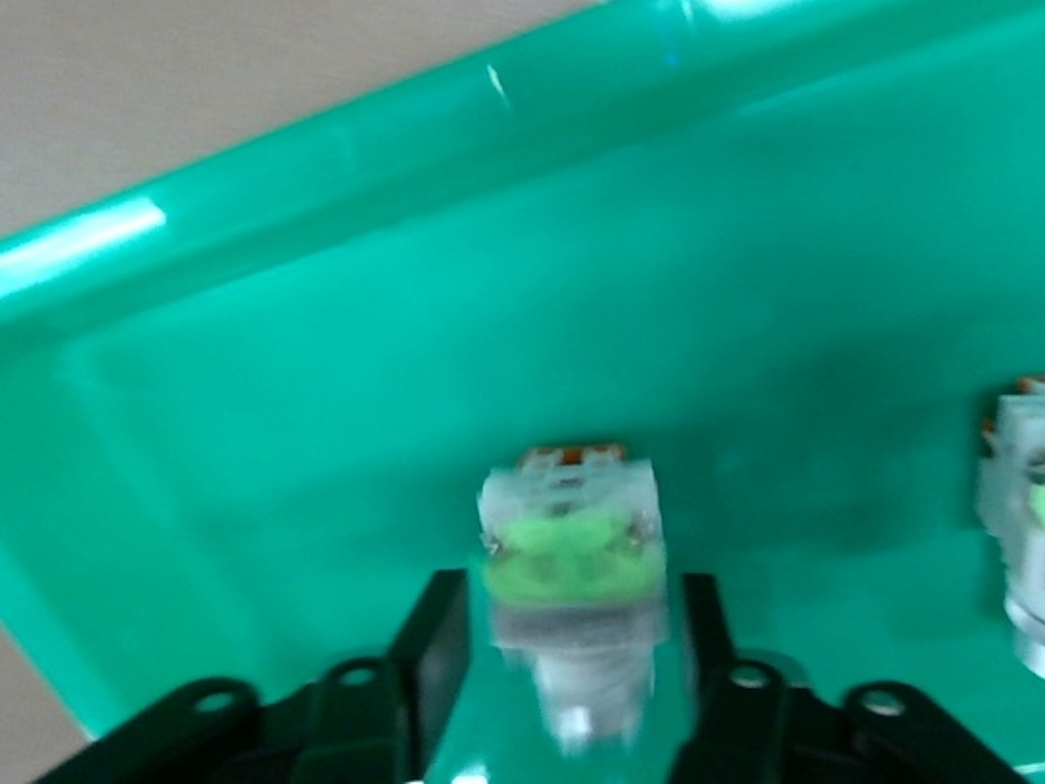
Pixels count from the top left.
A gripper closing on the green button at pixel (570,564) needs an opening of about 3.7 centimetres.
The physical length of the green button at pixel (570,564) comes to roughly 6.7 centimetres.
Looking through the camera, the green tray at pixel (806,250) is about 16.0 centimetres away.
